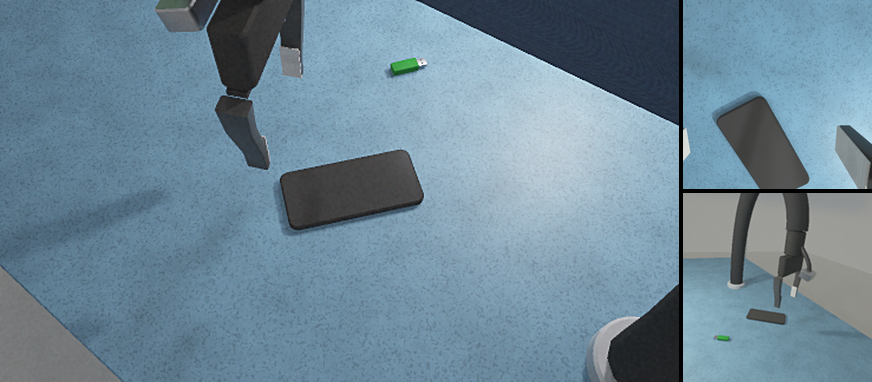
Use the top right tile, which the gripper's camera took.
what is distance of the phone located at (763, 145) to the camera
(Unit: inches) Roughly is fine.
The camera is 9 inches from the phone located at (763, 145).
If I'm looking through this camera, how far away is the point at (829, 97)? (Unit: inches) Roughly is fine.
About 9 inches from the camera.
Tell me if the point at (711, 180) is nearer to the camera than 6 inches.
no
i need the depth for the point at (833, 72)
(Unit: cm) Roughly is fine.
I'd estimate 21 centimetres.
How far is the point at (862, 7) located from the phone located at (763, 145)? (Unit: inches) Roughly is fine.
8 inches or so.
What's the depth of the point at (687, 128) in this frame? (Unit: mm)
That's 223 millimetres.
